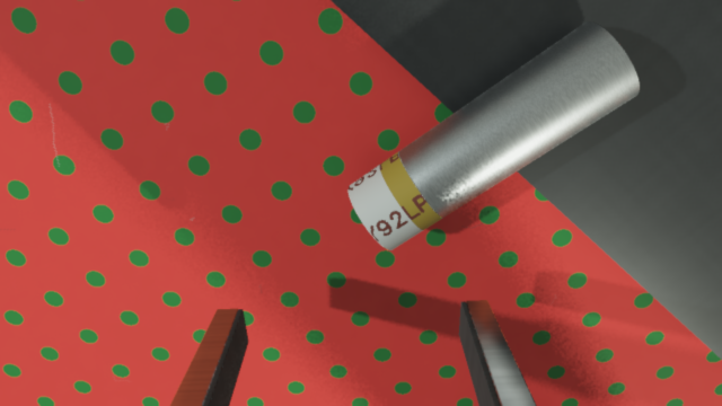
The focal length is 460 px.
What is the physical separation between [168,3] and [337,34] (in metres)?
0.04

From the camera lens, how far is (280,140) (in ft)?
0.43

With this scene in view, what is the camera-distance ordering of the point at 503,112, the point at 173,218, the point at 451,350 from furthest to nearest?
the point at 451,350 > the point at 173,218 > the point at 503,112

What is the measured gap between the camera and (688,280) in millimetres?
147

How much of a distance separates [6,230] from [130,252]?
3.8 centimetres

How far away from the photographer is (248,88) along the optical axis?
125 millimetres

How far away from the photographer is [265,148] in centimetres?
13.2

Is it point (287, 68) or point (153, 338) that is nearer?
point (287, 68)

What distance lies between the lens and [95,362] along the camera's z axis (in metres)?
0.16

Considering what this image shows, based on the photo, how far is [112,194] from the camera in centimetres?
13.8

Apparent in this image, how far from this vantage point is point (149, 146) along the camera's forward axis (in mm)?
132

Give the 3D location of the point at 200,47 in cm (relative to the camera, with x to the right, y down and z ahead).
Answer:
(-4.2, -4.0, 12.1)

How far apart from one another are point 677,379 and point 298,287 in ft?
0.46

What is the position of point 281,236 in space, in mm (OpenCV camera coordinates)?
(-25, 10, 143)

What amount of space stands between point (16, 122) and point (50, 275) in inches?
1.99

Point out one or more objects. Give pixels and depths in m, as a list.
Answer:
- battery (496, 134): 0.106 m

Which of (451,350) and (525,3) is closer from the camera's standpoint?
(525,3)

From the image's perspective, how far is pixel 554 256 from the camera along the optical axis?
5.76 inches
